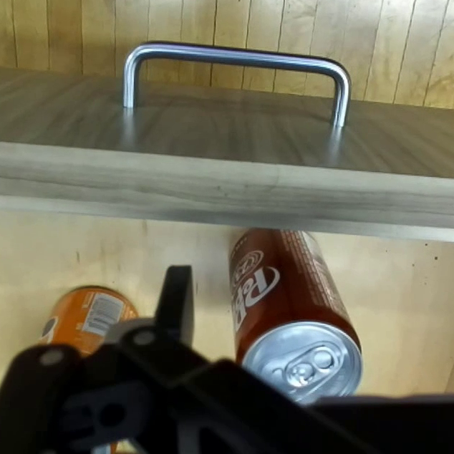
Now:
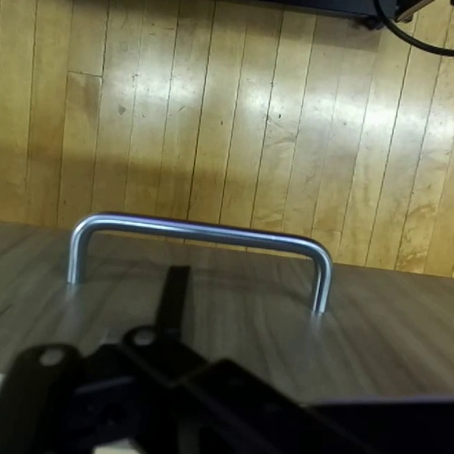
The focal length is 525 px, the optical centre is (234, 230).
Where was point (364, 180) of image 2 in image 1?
[385, 53]
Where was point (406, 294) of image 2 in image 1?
[417, 120]
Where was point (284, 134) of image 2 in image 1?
[303, 8]
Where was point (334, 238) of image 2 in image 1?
hidden
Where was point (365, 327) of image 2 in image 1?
[379, 136]
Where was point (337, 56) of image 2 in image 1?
out of view
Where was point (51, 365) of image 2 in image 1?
on the gripper
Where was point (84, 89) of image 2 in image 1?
out of view
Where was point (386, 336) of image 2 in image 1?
[396, 141]
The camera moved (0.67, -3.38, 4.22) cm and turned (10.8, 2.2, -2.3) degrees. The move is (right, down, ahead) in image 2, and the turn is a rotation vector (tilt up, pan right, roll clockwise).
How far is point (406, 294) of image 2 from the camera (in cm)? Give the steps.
Same point in image 1: (417, 120)
Lens distortion: small
With the camera's turn undone = (417, 120) rotated by (-10.8, -2.2, 2.3) degrees = (393, 228)
Disparity in y = 228 − 294 = -66 px
Pixels from centre = 228 − 230 = -2 px
Depth = (focal length × move down − pixels from centre × move ahead) / disparity = (525 × (-3.38) − (-2) × 4.22) / (-66) = (-1774.5 − (-8.44)) / (-66) = -1766.06 / (-66) = 26.8 cm
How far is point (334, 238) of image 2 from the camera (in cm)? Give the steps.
Same point in image 1: hidden, so can't triangulate
Depth ≈ 101.5 cm
